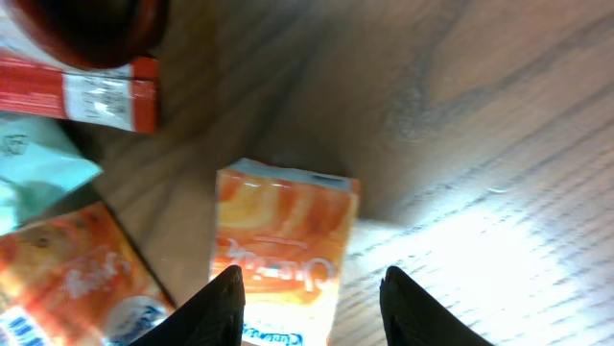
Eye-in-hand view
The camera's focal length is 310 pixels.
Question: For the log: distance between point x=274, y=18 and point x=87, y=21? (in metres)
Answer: Best guess: 0.065 metres.

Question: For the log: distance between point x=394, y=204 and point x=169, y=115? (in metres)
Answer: Best guess: 0.108 metres.

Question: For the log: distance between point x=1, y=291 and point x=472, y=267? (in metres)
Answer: Best guess: 0.183 metres.

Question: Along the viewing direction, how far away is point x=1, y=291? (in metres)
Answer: About 0.115 metres.

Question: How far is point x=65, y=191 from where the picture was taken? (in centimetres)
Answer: I'd estimate 14.9 centimetres.

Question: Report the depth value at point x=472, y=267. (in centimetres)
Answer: Around 13.0 centimetres.

